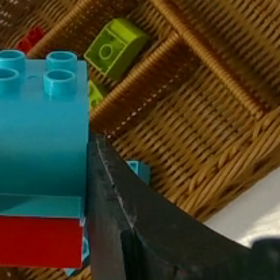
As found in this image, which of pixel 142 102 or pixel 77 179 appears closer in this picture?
pixel 77 179

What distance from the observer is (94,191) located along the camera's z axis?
0.114 metres

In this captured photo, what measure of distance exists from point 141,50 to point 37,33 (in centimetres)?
10.7

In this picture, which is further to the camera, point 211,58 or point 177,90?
point 177,90

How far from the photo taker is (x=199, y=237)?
0.083m

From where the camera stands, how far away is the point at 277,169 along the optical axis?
1.294 ft

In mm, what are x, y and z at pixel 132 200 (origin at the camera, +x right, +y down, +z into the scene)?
(-2, 11, 98)

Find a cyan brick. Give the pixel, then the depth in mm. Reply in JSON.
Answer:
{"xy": [27, 125], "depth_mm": 138}

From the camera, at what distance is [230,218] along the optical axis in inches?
15.94

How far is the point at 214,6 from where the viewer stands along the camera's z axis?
1.408ft

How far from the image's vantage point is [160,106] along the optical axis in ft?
1.438

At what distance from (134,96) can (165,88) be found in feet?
0.092

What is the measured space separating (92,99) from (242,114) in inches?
4.80

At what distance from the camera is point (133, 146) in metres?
0.444

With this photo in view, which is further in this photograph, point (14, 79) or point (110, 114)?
point (110, 114)

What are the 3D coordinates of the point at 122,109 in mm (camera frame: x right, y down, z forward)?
(-14, -25, 418)

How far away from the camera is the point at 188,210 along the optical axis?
13.88 inches
